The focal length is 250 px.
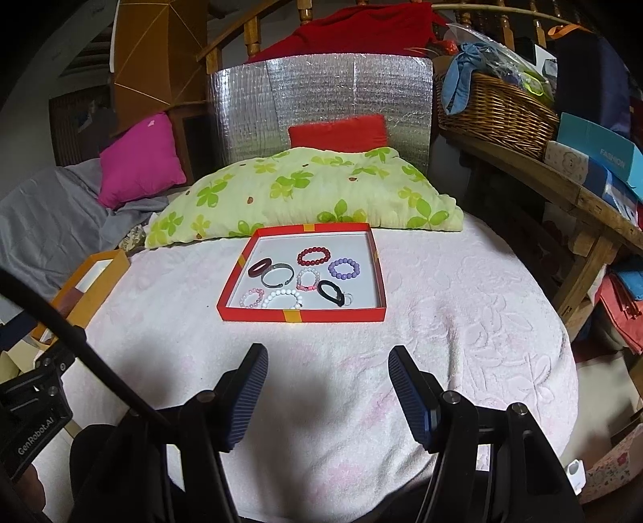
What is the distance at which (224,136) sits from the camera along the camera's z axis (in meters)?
0.976

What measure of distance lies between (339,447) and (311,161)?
0.724m

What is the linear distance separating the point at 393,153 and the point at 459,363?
0.753 meters

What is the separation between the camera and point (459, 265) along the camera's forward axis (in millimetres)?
473

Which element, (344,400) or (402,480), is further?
(344,400)

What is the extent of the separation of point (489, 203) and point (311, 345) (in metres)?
1.106

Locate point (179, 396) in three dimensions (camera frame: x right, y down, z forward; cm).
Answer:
(-21.0, 16.1, 28.1)

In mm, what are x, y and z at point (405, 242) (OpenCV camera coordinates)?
(183, -94, 544)

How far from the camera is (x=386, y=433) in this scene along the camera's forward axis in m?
0.242

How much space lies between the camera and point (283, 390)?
0.955 ft

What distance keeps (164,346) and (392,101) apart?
1132mm

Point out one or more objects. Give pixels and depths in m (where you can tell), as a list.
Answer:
- wicker basket (496, 109): 0.442 m
- orange box (89, 292)
- green flowered pillow (306, 193): 0.561 m
- wooden bench (563, 189)
- red tray (302, 316): 0.364 m

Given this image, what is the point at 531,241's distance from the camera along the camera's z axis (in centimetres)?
66.1

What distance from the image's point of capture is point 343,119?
90.0 centimetres

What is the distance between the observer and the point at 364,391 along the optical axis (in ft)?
0.930

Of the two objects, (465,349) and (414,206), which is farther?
(414,206)

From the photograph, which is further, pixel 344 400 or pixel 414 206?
pixel 414 206

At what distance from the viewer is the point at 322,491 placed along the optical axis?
0.196 meters
